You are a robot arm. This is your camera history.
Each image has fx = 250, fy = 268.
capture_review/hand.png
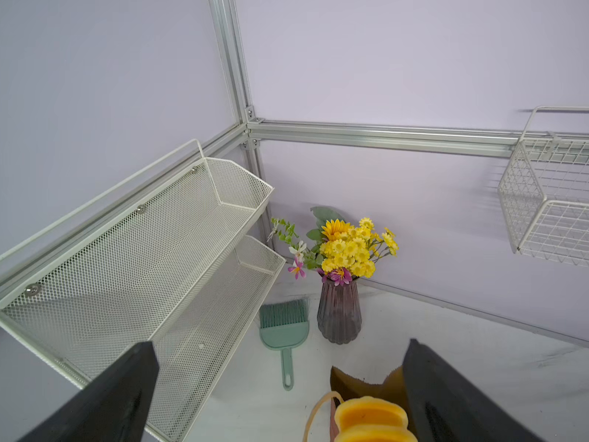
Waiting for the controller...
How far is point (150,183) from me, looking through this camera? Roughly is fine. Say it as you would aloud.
Thirty-nine centimetres

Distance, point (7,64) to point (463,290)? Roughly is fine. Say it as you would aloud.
Eighty-three centimetres

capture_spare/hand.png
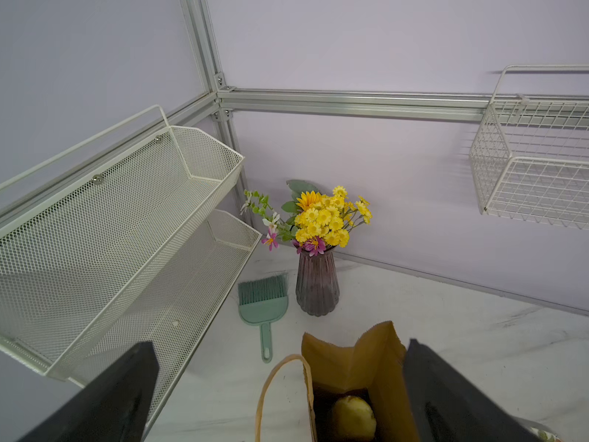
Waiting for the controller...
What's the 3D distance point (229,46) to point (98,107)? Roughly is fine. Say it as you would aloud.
Twenty-seven centimetres

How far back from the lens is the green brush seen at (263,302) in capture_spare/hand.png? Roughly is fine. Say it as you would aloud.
Sixty-one centimetres

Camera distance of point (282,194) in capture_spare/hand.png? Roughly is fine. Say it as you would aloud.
Sixty-eight centimetres

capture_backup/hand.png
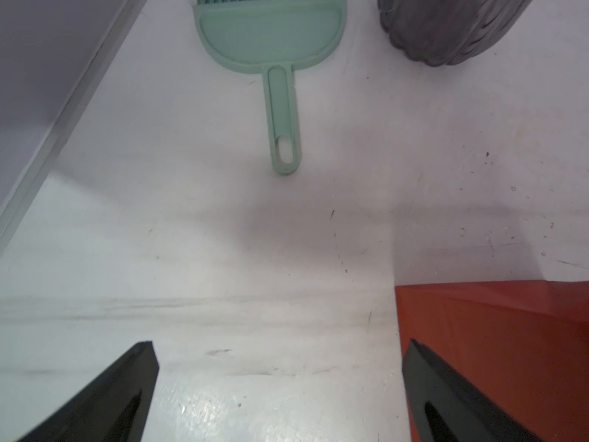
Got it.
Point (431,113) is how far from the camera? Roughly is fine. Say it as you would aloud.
Twenty centimetres

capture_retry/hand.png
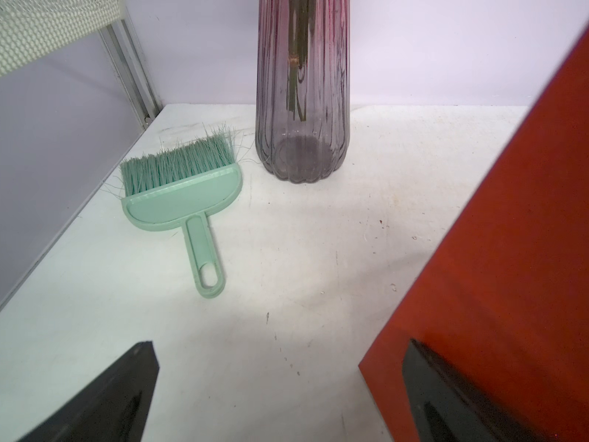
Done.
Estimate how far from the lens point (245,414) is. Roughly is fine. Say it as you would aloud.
Fourteen centimetres

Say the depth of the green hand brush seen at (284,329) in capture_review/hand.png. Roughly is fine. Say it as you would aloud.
Sixty-one centimetres

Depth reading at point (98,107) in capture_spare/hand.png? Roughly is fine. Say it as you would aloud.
Thirty-four centimetres

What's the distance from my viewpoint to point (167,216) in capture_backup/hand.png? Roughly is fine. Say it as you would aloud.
Eighteen centimetres

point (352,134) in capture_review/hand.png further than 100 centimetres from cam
Nope

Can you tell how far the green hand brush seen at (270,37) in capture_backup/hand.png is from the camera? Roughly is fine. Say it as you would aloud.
Twenty centimetres

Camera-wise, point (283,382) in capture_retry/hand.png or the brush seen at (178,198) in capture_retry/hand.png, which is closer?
Point (283,382) in capture_retry/hand.png

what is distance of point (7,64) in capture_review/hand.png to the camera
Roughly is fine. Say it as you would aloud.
Twenty-four centimetres

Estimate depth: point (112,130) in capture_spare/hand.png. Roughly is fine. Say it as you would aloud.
Thirty-five centimetres

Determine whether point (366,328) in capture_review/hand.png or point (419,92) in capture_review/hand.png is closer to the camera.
Point (419,92) in capture_review/hand.png

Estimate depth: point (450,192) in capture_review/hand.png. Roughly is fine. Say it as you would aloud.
Forty-eight centimetres

